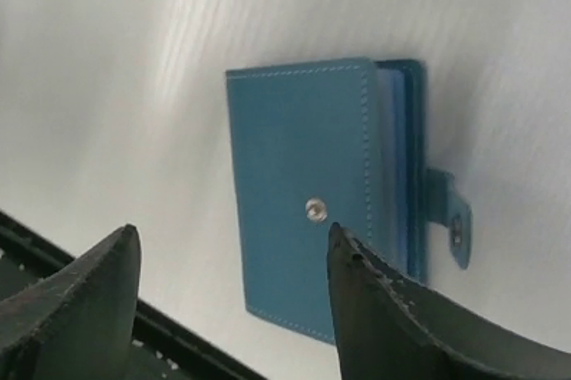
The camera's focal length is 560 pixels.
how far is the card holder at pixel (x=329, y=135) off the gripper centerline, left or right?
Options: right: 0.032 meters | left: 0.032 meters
right: 0.032 meters
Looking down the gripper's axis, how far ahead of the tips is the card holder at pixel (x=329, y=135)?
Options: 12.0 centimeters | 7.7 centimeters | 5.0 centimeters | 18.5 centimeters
5.0 centimeters
